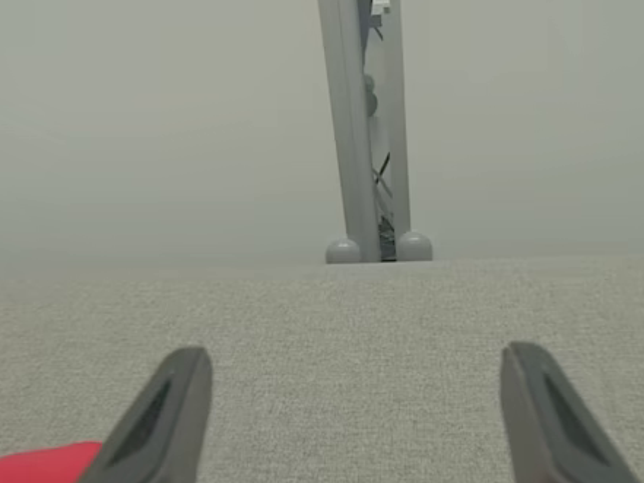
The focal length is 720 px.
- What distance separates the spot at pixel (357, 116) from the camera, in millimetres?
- About 727 mm
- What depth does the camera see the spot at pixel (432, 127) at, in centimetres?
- About 72.3 cm
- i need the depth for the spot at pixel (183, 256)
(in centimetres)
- About 79.9 cm
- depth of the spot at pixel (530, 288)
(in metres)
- About 0.421 m
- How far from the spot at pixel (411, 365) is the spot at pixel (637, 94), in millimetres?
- About 457 mm
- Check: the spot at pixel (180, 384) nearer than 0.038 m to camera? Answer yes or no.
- No
